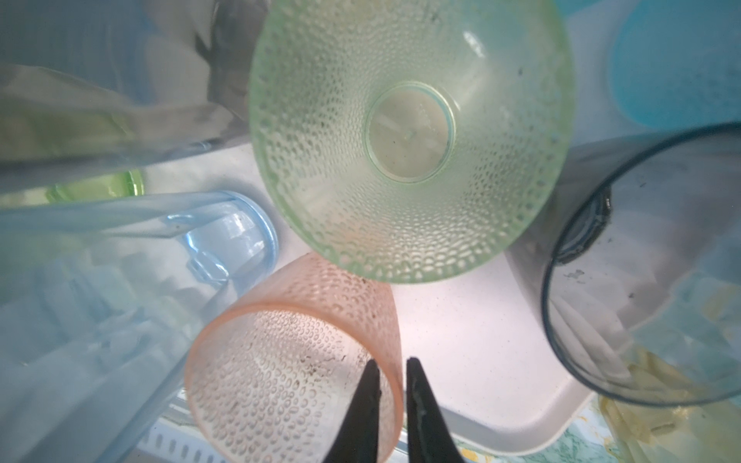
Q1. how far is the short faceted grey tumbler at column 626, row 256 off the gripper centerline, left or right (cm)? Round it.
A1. right by 13 centimetres

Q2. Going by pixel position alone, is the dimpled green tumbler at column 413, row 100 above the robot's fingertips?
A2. yes

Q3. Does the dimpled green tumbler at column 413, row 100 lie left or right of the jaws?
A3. right

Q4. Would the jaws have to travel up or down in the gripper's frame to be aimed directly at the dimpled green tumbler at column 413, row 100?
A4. up

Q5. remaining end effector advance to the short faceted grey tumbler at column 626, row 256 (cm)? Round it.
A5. 6 centimetres

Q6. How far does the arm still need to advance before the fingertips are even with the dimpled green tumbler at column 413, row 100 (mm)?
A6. 81 millimetres

